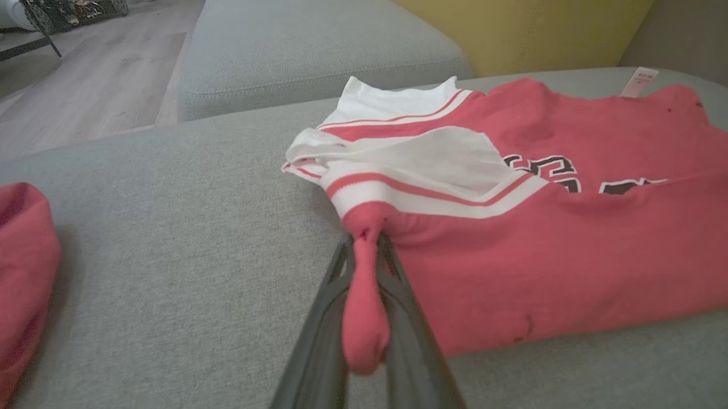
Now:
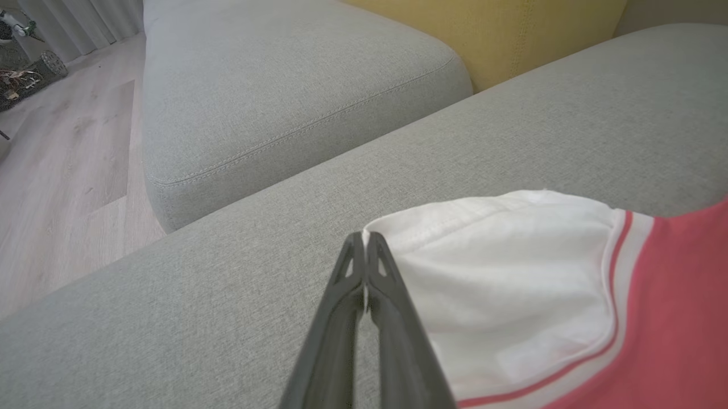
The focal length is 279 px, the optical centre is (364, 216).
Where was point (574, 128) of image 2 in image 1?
hidden
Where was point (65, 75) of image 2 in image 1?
[125, 14]
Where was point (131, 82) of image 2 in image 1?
[183, 33]
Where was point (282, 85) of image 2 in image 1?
[309, 43]
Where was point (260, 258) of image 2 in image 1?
[250, 131]
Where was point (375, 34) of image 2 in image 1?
[400, 24]
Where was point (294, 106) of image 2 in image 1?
[314, 60]
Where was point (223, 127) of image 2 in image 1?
[252, 62]
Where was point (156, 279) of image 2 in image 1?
[170, 134]
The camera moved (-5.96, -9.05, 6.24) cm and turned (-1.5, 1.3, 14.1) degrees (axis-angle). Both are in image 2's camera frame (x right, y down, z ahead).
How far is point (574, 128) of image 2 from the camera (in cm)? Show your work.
Same point in image 1: hidden, so can't triangulate
Estimated depth ≈ 23.2 cm
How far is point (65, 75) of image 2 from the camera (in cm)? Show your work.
Same point in image 1: (125, 14)
Lens distortion: too large to triangulate
Estimated depth ≈ 199.9 cm
